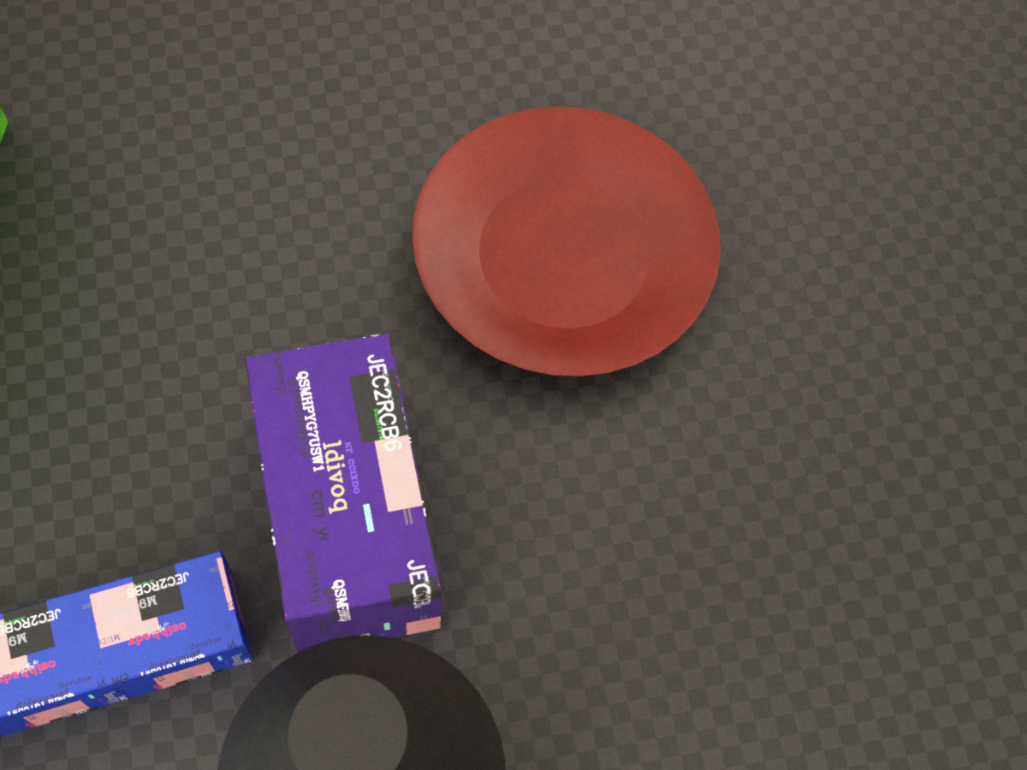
Width across the plate at 566,240, please.
[a] 17 cm [b] 8 cm [c] 4 cm
a
The box at 343,492 and the plate at 566,240: which is further from the camera?
[a] the plate [b] the box
a
